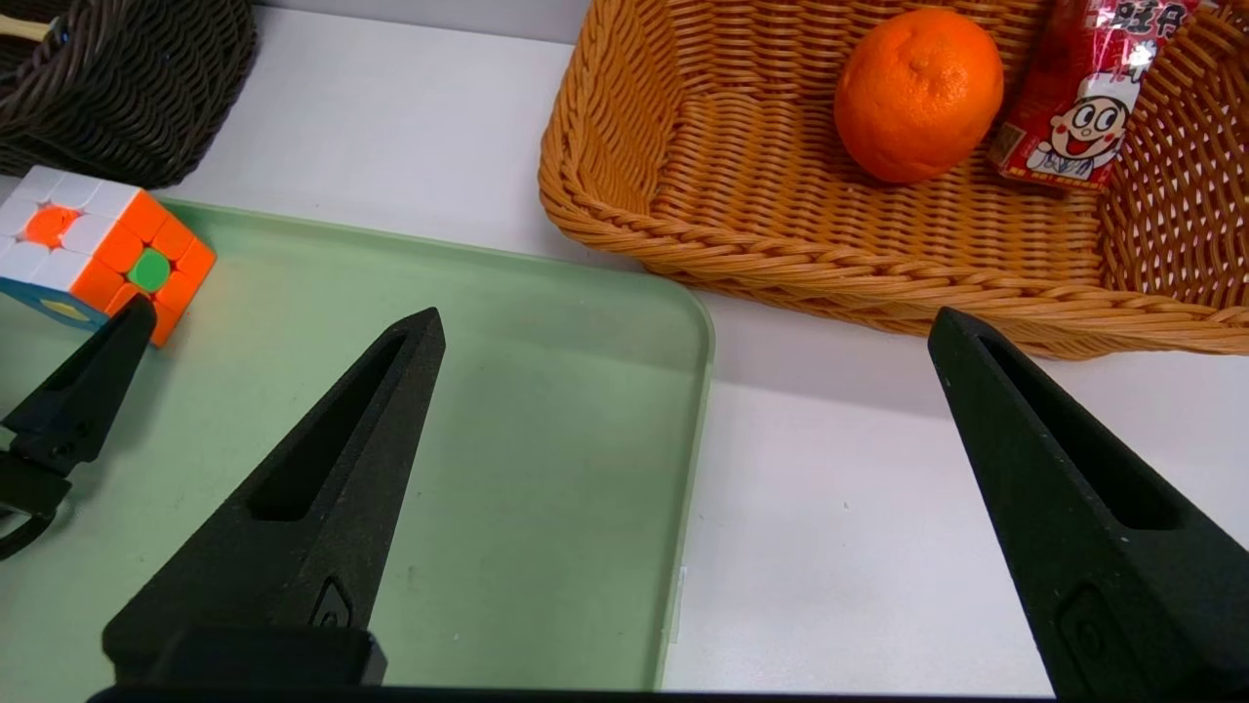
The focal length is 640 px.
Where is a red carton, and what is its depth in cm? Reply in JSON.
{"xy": [1082, 97], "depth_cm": 27.0}
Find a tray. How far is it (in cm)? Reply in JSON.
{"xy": [487, 440], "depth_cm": 28.5}
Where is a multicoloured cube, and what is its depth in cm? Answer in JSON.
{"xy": [97, 248], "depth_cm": 26.4}
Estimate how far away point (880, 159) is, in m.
0.292
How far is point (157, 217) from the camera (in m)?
0.288
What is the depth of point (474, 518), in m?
0.270
